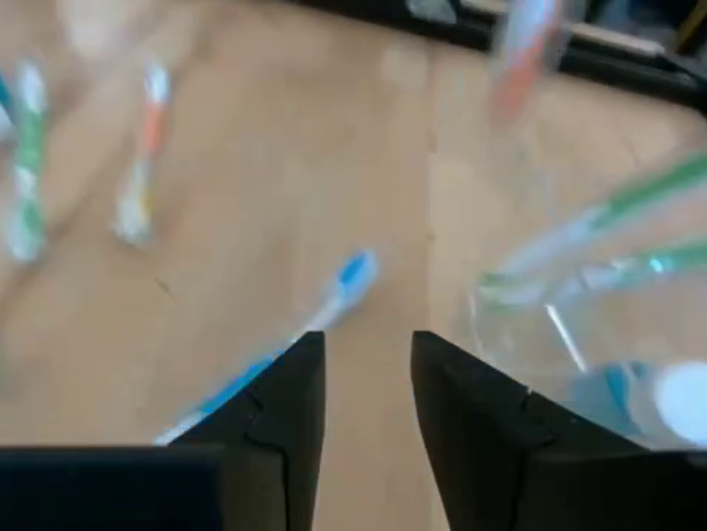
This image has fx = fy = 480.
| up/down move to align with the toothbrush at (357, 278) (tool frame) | 1in down |
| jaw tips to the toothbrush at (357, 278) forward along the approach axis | 5in |
